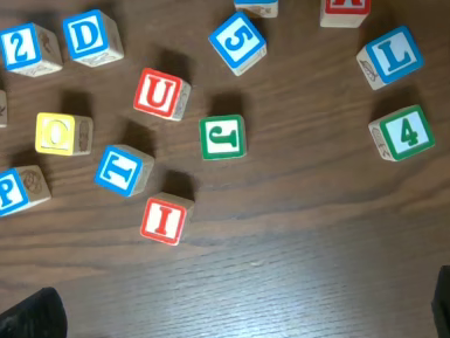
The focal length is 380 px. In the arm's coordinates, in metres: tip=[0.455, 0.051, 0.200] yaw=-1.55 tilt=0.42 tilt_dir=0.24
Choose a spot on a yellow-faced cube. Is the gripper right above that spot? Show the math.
Yellow-faced cube: at (62, 130)
Spot straight below the gripper: (263, 209)
Offset right in the image ≈ -0.148 m
Offset up in the image ≈ 0.059 m
Image right, in the arm's axes = (cos(yaw), sin(yaw)) = (cos(-1.55), sin(-1.55)) = (0.021, -1.000)
Image up, in the arm's axes = (-sin(yaw), cos(yaw)) = (1.000, 0.021)
Move = offset right × image right + offset up × image up = -0.148 × (0.021, -1.000) + 0.059 × (1.000, 0.021) = (0.056, 0.149) m
Goal = tip + move = (0.455, 0.051) + (0.056, 0.149) = (0.511, 0.200) m
Length of the move = √(0.056² + 0.149²) = 0.159 m
Lined up (within 0.02 m)? 0.159 ≥ 0.02, so no
